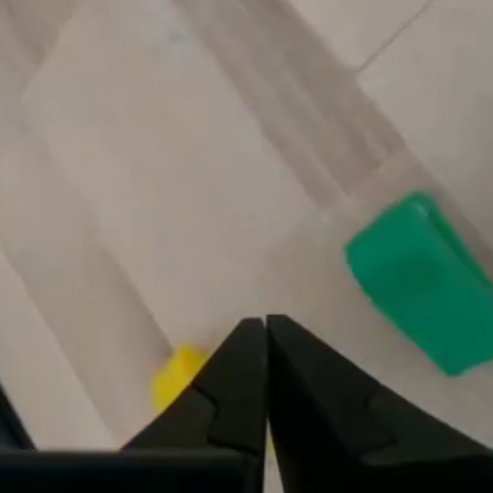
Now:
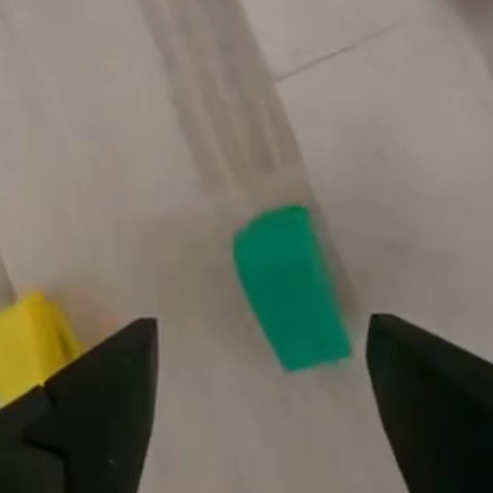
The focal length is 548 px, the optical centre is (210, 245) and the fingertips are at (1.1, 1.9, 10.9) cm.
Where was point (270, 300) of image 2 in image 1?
[402, 299]
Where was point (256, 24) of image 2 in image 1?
[318, 26]
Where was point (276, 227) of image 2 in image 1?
[388, 222]
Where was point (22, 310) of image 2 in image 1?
[178, 359]
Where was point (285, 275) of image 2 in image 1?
[409, 269]
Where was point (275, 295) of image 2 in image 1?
[405, 292]
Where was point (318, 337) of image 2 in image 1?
[478, 331]
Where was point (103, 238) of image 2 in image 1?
[235, 278]
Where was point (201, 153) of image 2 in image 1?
[303, 172]
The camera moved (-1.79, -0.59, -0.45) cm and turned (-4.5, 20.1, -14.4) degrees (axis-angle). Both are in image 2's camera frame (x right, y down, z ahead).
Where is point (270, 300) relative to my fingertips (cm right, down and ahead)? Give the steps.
In image 1: (402, 299)
Lens distortion: small
Without the rotation = (402, 299) rotated by (4.5, -20.1, 14.4) degrees = (191, 274)
Shift in x = 191 - 270 = -79 px
Pixels from centre = 191 - 210 = -19 px
Depth = (focal length * move right - pixels from centre * move ahead) / shift = (548 * (-1.79) - (-19) * (-0.45)) / (-79) = (-980.92 - 8.55) / (-79) = -989.47 / (-79) = 12.5 cm
Right of the camera = (x - centre x) * depth / focal length = (270 - 210) * 12.5 / 548 = 1.4 cm
Down from the camera = (y - centre y) * depth / focal length = (300 - 245) * 12.5 / 548 = 1.3 cm
From the fingertips = (right, down, depth) - fingertips = (1.4, 1.3, 12.5) - (1.1, 1.9, 10.9) = (0.3, -0.6, 1.6) cm
If I closed now, would that point be between the fingertips? no
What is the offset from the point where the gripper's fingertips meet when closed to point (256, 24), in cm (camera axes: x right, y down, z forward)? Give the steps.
In image 1: (318, 26)
Lens distortion: small
Without the rotation = (318, 26) rotated by (4.5, -20.1, 14.4) degrees = (183, -9)
Shift in x = 183 - 256 = -73 px
Pixels from centre = 183 - 210 = -27 px
Depth = (focal length * move right - pixels from centre * move ahead) / shift = (548 * (-1.79) - (-27) * (-0.45)) / (-73) = (-980.92 - 12.15) / (-73) = -993.07 / (-73) = 13.6 cm
Right of the camera = (x - centre x) * depth / focal length = (256 - 210) * 13.6 / 548 = 1.1 cm
Down from the camera = (y - centre y) * depth / focal length = (24 - 245) * 13.6 / 548 = -5.5 cm
From the fingertips = (right, down, depth) - fingertips = (1.1, -5.5, 13.6) - (1.1, 1.9, 10.9) = (0.0, -7.4, 2.7) cm
If I closed now, would that point be between the fingertips? no
